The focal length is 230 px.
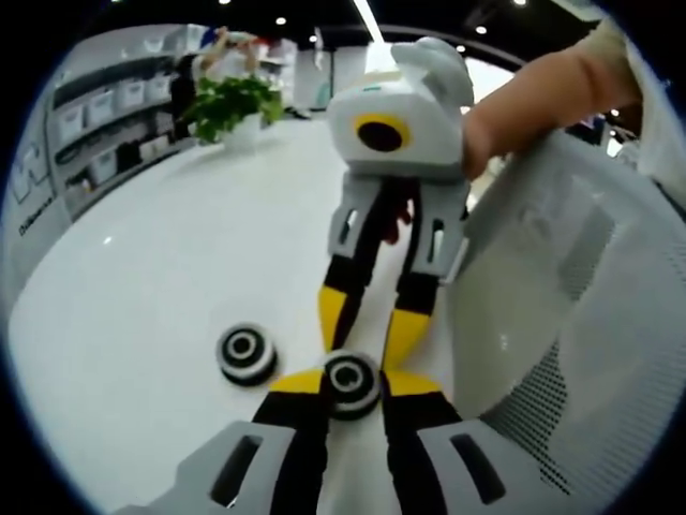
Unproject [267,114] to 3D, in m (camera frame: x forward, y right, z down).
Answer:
(0.609, -0.276, -0.498)

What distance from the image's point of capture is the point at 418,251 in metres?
0.127

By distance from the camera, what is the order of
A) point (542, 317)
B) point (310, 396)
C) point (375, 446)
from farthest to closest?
point (542, 317) > point (375, 446) > point (310, 396)

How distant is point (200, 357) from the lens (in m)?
0.139

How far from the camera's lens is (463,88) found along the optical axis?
8.0cm

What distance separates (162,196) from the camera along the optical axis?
394 mm

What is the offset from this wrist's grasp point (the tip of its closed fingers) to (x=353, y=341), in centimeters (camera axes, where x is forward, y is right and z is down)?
(4.8, -0.1, 0.0)

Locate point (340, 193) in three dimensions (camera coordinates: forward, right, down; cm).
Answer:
(36.1, -1.6, -11.3)

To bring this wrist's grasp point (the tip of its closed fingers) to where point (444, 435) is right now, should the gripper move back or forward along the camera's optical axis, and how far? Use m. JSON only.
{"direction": "back", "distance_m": 0.067}

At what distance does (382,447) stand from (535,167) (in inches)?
10.97

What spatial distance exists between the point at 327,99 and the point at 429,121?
2.069 meters

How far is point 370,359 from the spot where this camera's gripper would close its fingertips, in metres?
0.018

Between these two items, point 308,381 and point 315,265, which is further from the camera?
point 315,265

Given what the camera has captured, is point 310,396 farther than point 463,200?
No

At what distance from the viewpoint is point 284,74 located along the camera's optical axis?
9.604ft

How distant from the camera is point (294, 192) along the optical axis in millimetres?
363

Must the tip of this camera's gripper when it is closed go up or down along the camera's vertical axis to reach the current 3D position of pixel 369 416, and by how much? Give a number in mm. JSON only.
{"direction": "down", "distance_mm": 38}

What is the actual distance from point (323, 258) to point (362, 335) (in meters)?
0.098

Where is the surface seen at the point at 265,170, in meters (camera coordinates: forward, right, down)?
(0.471, -0.196, -0.215)

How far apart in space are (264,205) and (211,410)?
29.0 centimetres

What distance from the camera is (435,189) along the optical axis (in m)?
0.127

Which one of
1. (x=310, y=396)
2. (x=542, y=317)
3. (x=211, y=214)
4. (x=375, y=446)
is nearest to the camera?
(x=310, y=396)

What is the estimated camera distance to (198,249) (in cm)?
24.1

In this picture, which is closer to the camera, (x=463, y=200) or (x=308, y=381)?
(x=308, y=381)

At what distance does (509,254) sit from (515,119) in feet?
0.440

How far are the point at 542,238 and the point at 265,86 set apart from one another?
818mm

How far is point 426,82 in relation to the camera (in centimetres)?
8.0
